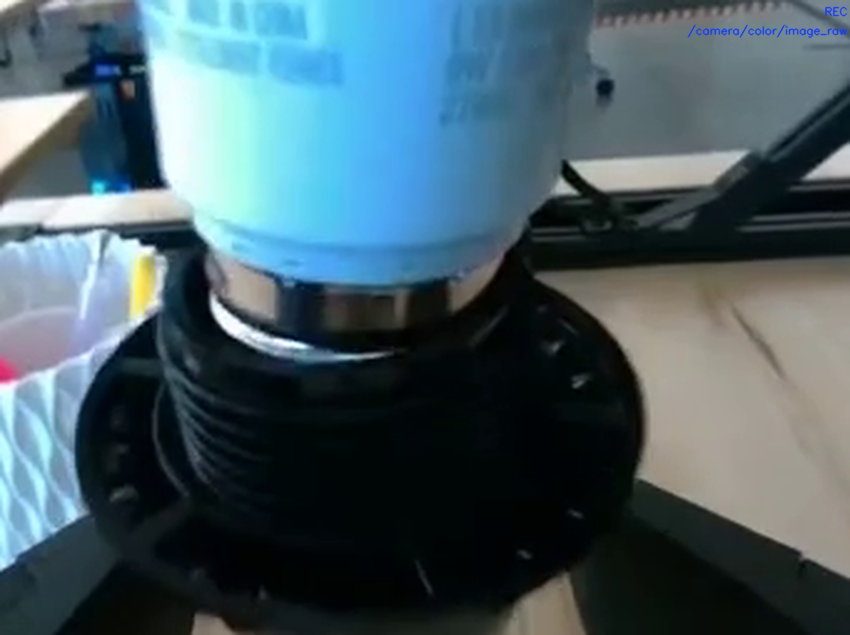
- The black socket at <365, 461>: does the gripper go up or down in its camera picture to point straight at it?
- up
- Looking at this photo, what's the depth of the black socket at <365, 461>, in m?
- 0.073 m
